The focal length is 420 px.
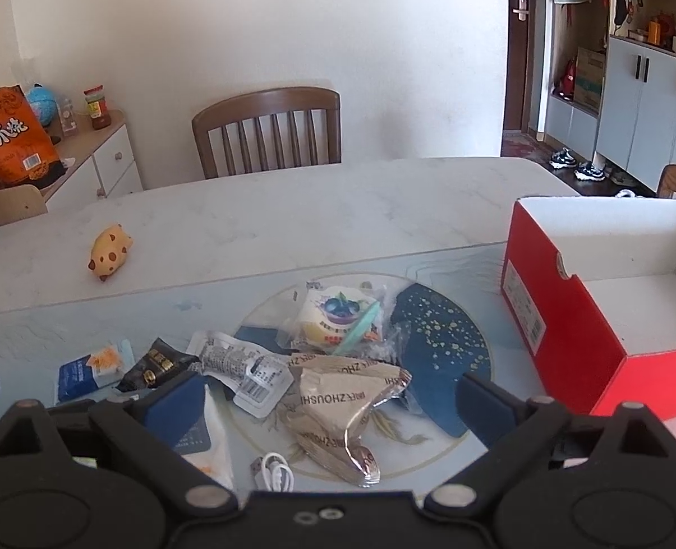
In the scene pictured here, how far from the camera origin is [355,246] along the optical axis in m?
0.518

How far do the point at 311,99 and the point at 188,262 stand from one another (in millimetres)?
854

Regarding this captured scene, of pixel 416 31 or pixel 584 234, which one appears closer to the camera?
pixel 584 234

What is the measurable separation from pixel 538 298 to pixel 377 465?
19.7 centimetres

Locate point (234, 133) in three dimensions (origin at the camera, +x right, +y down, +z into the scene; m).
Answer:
(-0.317, -0.437, 1.210)

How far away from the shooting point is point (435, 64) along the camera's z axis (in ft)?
4.003

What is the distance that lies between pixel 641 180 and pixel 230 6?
230.4 cm

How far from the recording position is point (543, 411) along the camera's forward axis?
3.20 inches

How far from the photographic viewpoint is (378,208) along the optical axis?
59.2 cm

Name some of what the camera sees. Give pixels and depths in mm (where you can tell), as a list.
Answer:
- red cardboard box (639, 367): 214 mm
- thin coiled white cable (275, 474)
- blueberry-printed wrapped cake (336, 317): 365 mm
- crinkled silver foil bag (342, 412): 276 mm
- worktop (286, 210): 601 mm
- round blue-patterned mat (432, 345): 378 mm

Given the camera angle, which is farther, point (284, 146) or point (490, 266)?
point (284, 146)

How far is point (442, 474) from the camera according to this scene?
0.274m

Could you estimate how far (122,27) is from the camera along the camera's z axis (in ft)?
3.272

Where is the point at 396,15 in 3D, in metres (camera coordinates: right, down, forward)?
(0.185, -0.805, 1.111)

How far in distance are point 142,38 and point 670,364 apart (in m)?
1.412

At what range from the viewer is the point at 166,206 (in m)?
0.647

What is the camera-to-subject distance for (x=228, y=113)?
1.136m

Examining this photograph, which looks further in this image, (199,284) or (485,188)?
(485,188)
